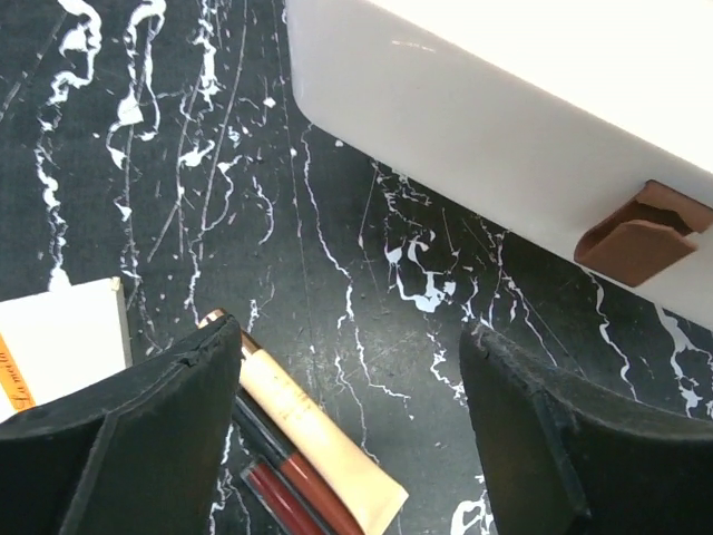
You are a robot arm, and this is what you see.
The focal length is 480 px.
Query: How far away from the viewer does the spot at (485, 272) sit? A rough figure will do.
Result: Roughly 26 cm.
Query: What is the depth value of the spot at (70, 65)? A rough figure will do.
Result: Roughly 28 cm.
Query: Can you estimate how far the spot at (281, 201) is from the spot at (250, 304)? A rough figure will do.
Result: Roughly 6 cm.
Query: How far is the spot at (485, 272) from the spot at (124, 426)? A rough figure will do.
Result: Roughly 22 cm.
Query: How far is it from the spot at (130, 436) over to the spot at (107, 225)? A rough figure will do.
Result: Roughly 21 cm.
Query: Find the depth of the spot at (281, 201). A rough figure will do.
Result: Roughly 27 cm.
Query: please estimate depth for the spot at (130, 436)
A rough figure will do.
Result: Roughly 8 cm.
